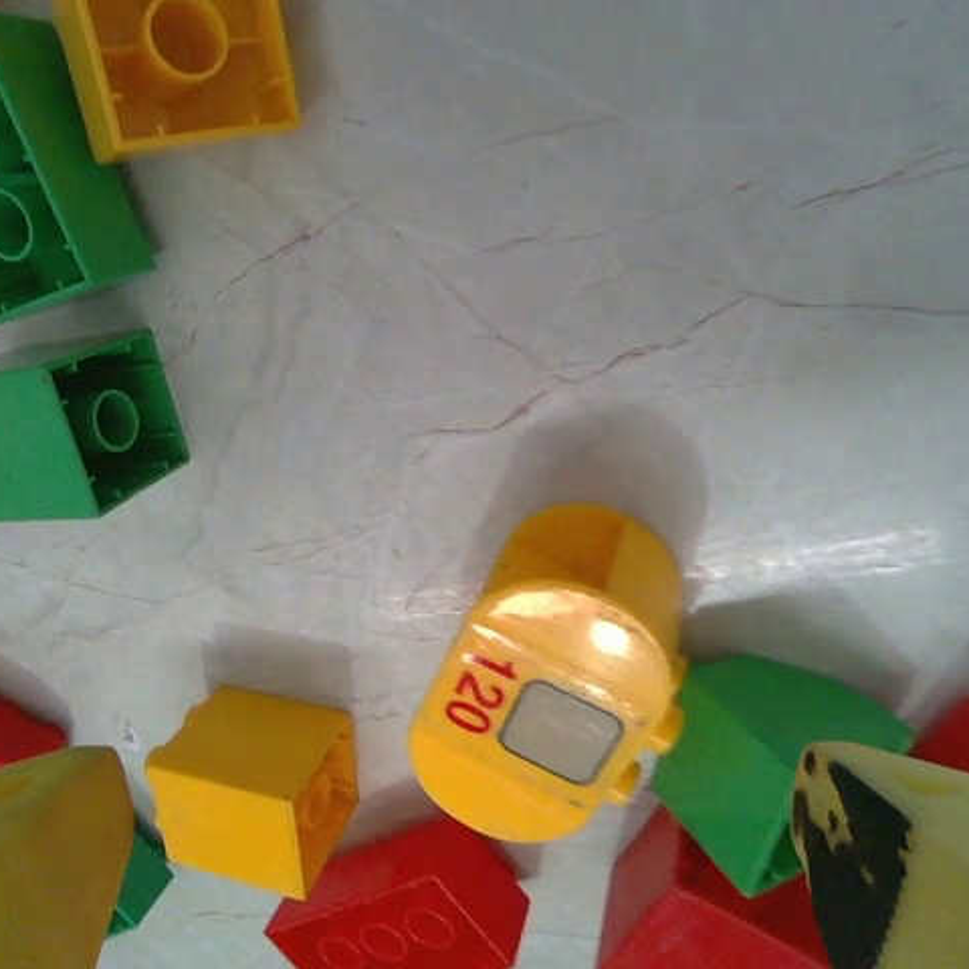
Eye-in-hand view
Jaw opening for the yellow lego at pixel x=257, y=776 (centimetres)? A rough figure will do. 5 centimetres.
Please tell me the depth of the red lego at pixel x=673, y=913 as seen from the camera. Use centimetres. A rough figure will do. 15 centimetres.
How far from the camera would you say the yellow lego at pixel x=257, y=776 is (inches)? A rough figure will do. 7 inches.
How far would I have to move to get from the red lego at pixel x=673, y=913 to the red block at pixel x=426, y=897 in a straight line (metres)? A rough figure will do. 0.06 metres.
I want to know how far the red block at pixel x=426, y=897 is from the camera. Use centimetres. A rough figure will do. 19 centimetres.
